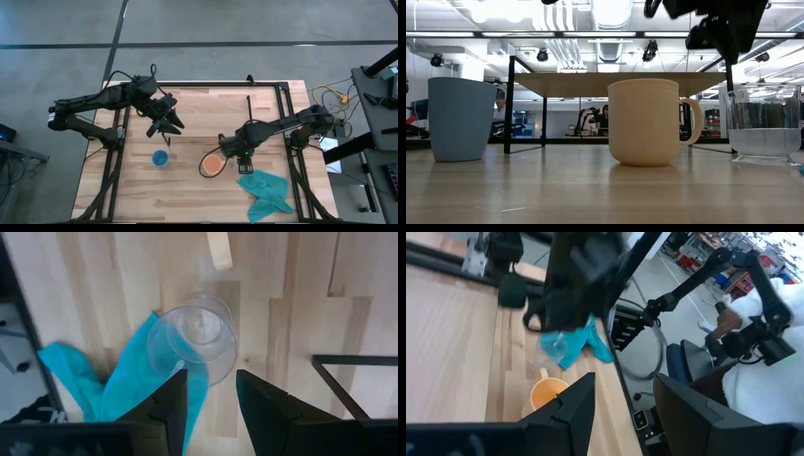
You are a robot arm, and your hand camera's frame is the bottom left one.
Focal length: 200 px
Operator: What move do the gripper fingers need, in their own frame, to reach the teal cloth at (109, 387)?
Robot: left by 12.3cm, down by 8.6cm, forward by 12.3cm
